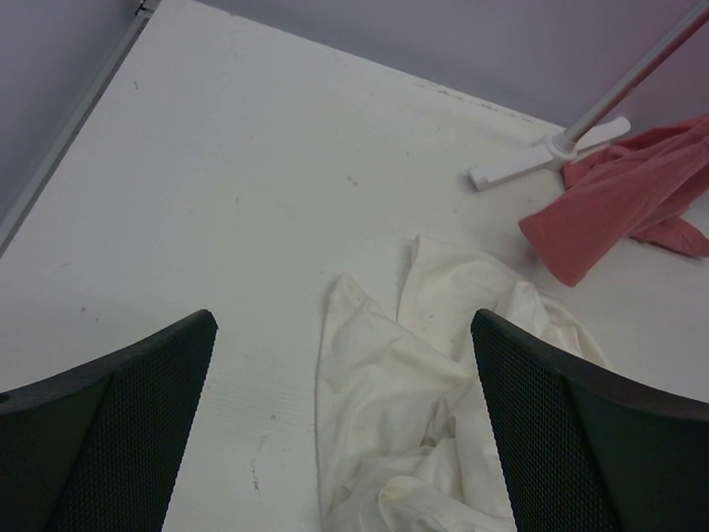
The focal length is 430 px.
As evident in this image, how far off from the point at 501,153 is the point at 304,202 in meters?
0.32

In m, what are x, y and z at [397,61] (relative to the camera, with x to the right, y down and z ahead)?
(0.056, -0.328, 0.678)

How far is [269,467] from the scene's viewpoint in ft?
1.19

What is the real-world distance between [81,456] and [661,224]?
2.345ft

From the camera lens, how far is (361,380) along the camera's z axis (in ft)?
1.35

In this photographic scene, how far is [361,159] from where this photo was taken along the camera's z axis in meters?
0.55

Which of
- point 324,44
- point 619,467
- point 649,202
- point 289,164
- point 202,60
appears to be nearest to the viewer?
point 619,467

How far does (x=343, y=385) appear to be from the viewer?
16.06 inches

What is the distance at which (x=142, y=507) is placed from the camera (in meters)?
0.10

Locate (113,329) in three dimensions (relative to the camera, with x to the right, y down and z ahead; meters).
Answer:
(-0.219, 0.053, 0.379)

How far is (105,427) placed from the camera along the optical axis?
3.54 inches

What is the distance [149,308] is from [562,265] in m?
0.41

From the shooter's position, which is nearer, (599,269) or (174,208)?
(174,208)

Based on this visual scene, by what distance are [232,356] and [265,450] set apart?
8.8cm

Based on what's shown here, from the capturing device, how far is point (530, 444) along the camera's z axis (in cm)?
10.1

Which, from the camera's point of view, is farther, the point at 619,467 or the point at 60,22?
the point at 60,22

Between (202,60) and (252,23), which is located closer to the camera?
(202,60)

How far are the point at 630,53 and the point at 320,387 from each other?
643 mm

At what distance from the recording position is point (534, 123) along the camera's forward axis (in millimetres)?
696

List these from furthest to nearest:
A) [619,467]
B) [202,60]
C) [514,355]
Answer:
1. [202,60]
2. [514,355]
3. [619,467]

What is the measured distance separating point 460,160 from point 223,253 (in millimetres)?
352

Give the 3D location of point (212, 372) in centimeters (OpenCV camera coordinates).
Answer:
(-13.4, 9.3, 38.5)

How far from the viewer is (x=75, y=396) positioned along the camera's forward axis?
0.268 ft
